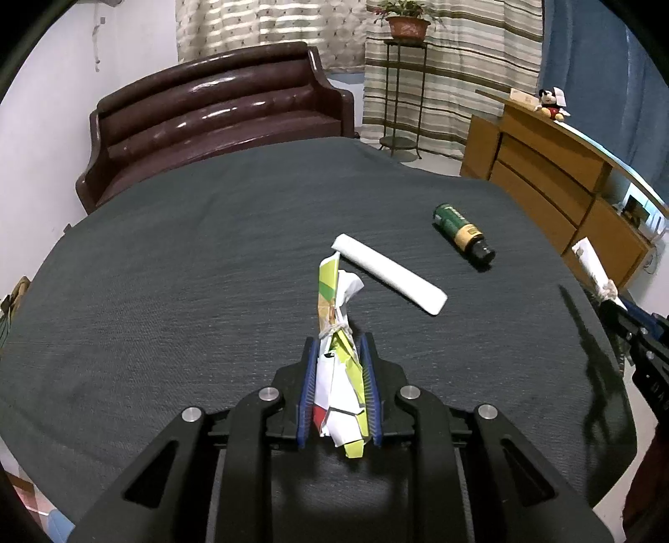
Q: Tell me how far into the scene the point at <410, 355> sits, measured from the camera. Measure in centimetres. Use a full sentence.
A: The camera sees the point at <410, 355> at a depth of 14.2 cm.
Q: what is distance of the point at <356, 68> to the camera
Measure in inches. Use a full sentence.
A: Looking through the camera, the point at <356, 68> is about 59.3 in away.
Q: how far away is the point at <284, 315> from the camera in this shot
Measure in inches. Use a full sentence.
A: Looking through the camera, the point at <284, 315> is about 6.4 in away.
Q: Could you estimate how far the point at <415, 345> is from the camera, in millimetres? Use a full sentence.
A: The point at <415, 345> is at a depth of 147 mm.
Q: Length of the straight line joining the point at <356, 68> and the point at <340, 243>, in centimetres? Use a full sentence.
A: From the point at <356, 68> to the point at <340, 243> it is 211.9 cm.
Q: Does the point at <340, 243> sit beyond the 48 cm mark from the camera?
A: no
